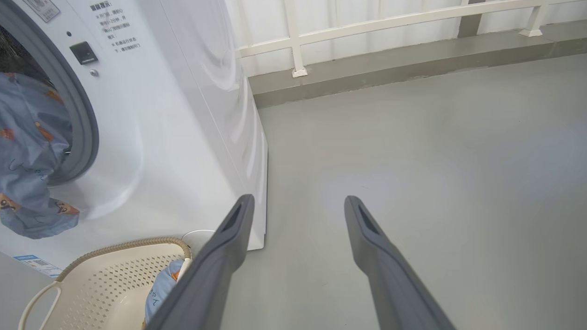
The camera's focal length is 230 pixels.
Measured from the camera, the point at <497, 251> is 433 millimetres away.
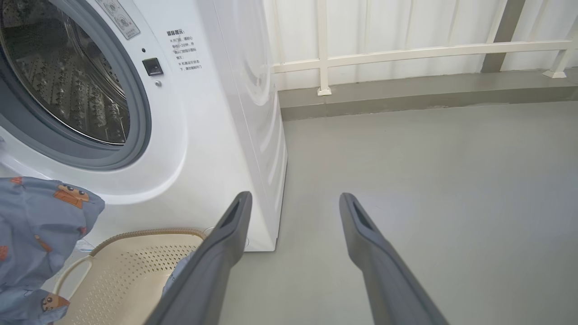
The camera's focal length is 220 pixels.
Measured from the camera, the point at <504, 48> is 915 millimetres away.
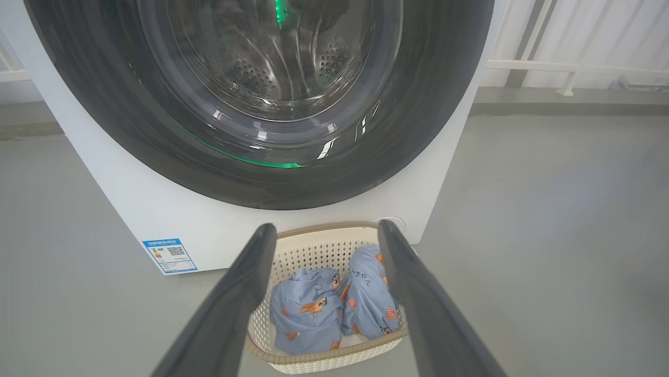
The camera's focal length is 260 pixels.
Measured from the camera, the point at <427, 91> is 323 millimetres away.
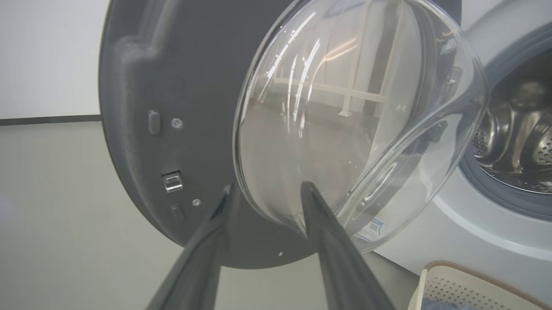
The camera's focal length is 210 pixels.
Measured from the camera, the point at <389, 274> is 546 millimetres away.
